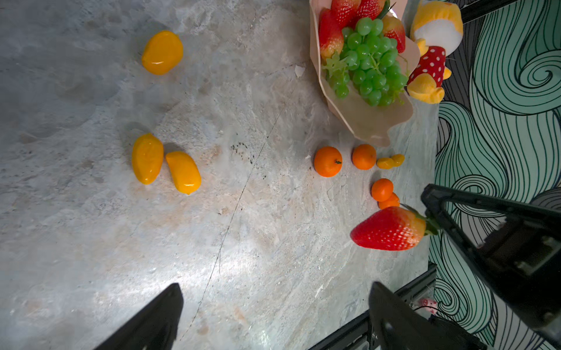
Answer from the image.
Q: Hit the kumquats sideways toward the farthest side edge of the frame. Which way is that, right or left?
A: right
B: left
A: B
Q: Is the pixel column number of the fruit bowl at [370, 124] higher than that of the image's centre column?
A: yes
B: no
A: A
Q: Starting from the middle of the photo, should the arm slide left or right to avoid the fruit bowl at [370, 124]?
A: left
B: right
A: A
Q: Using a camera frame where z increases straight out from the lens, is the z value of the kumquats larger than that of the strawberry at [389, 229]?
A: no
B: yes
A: B
